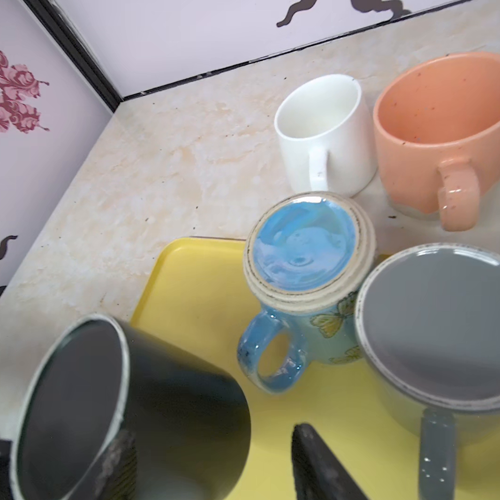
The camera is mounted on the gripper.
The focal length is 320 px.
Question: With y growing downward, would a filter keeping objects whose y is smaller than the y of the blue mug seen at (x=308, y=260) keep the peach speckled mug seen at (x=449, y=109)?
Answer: yes

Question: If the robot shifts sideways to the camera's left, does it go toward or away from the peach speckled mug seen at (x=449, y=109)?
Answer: away from

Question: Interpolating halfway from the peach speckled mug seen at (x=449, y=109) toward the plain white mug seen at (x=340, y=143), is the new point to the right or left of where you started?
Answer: left

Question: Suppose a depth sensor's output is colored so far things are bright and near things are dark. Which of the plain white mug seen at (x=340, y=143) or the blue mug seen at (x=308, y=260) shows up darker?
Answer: the blue mug

